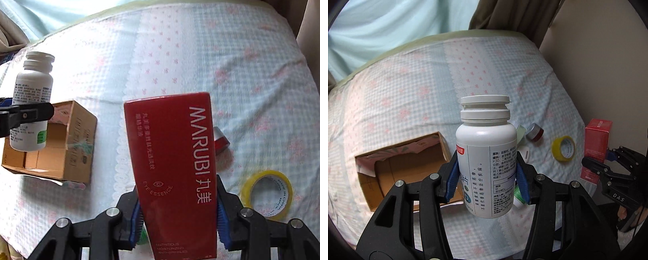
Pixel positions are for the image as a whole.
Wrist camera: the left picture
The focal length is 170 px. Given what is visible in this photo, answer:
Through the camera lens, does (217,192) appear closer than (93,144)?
Yes

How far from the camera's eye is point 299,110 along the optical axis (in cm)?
30.5

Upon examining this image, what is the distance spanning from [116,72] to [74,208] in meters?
0.378

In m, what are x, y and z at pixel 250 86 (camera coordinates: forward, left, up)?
(0.355, -0.208, 0.103)

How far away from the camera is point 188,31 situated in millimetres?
452

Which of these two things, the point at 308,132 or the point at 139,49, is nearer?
the point at 308,132

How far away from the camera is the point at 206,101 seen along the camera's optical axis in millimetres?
76

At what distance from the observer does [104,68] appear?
478mm

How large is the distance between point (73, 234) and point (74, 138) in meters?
0.303

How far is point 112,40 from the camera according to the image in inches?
20.33

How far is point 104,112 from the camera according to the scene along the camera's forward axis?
1.406 feet

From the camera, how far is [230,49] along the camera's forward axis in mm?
399

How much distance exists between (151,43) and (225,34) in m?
0.218

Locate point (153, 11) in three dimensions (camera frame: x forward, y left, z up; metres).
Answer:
(0.520, 0.037, 0.424)

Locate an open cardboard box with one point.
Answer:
[64,148]

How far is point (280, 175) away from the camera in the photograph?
24.8 centimetres

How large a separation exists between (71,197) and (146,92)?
1.064ft

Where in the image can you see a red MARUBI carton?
[174, 173]

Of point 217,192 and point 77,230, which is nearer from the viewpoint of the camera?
point 77,230
